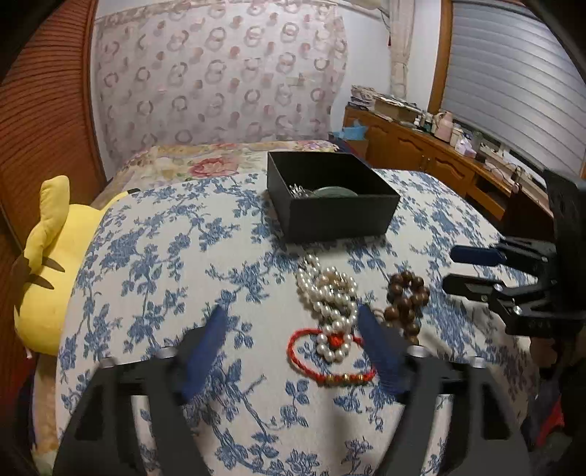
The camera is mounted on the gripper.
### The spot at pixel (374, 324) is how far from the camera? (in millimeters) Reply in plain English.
The depth is 95 mm.

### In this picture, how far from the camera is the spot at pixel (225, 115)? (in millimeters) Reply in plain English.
1682 mm or so.

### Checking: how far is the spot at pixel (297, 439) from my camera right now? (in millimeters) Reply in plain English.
It's roughly 105 mm from the lens.

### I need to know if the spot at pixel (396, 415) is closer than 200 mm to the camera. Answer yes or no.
Yes

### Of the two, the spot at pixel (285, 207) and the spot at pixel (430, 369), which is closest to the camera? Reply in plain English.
the spot at pixel (430, 369)

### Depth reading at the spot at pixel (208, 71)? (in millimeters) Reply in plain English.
Close to 1348 mm.

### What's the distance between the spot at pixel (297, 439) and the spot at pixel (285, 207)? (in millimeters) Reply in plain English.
Close to 200 mm.

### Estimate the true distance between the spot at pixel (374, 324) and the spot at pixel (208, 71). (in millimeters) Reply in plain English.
Roughly 2103 mm in a straight line.

